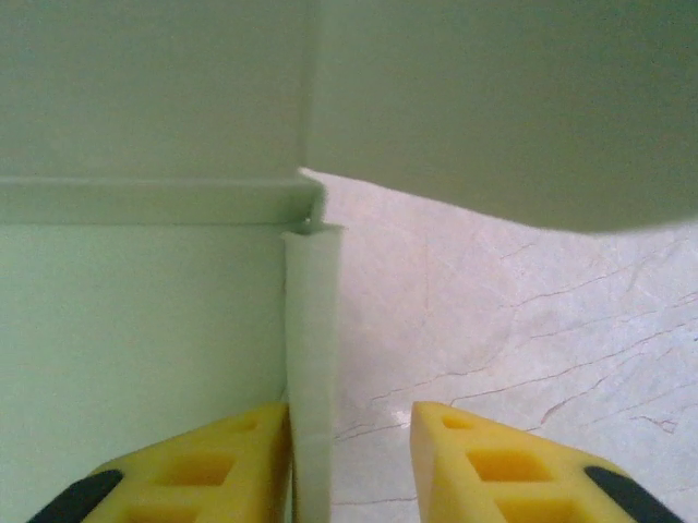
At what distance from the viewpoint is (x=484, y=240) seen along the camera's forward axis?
125 mm

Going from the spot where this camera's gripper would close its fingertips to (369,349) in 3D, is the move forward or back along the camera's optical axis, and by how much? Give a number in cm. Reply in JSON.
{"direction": "forward", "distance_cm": 2.6}

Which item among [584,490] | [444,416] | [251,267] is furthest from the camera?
[251,267]

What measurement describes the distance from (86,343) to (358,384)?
0.069 metres

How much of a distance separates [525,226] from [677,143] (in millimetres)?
63

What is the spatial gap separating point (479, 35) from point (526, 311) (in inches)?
3.19

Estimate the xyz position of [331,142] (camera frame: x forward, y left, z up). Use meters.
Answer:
(0.108, 0.003, 0.031)

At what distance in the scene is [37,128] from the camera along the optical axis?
3.61 inches

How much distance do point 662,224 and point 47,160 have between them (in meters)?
0.180

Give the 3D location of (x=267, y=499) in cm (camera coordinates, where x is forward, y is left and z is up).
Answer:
(7.1, 1.3, -4.0)

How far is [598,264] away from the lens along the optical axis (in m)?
0.137

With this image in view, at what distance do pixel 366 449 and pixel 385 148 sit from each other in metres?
0.084

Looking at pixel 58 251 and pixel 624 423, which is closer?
pixel 58 251

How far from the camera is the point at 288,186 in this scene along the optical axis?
104 millimetres

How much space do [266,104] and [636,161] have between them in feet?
0.382

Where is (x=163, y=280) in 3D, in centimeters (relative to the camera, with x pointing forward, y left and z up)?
(10.2, 4.3, -0.4)

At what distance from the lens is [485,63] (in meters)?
0.117

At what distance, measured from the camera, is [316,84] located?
0.348 feet

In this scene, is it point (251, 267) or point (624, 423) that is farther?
point (624, 423)

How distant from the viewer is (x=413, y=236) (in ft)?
0.391

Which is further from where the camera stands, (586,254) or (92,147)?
(586,254)

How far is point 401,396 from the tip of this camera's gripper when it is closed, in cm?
3.4

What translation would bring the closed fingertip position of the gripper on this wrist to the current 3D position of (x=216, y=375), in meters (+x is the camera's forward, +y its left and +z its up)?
(0.014, 0.033, 0.007)

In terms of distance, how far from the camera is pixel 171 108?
98 millimetres

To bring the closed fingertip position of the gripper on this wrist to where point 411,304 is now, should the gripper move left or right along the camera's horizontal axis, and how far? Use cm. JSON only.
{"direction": "right", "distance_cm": 1.8}

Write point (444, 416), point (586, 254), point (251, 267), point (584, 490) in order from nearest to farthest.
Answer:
point (584, 490)
point (444, 416)
point (251, 267)
point (586, 254)

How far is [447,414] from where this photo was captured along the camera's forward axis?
82 millimetres
